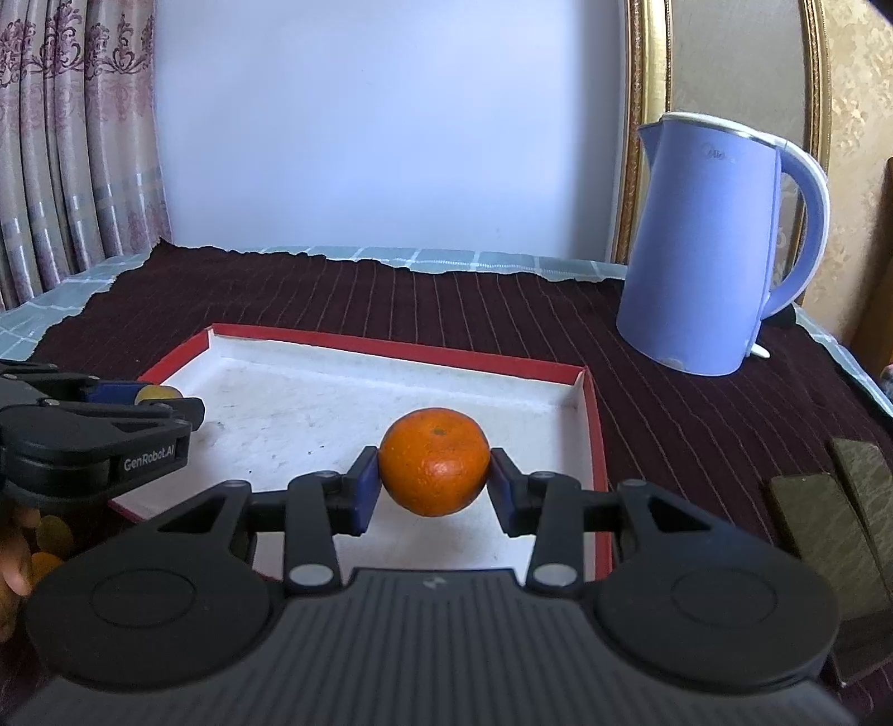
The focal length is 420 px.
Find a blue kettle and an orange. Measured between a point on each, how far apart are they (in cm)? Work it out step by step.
Blue kettle: pixel (696, 301), depth ≈ 30.7 cm
Orange: pixel (432, 452), depth ≈ 12.5 cm
Gap across the image ≈ 24.1 cm
Depth gap = 30.7 - 12.5 = 18.2 cm
Total distance = √(gap across the image² + depth gap²) = √(24.1² + 18.2²) = 30.2 cm
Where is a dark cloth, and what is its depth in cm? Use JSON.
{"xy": [708, 439], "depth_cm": 24.8}
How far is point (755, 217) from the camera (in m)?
0.26
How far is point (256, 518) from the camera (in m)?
0.08
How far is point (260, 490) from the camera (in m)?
0.22
